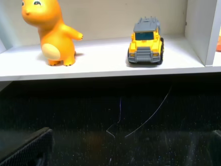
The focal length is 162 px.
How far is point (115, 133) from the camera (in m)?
0.303
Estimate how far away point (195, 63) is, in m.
0.295
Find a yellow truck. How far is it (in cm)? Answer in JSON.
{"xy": [146, 41], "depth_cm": 29.3}
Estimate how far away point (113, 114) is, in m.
0.346
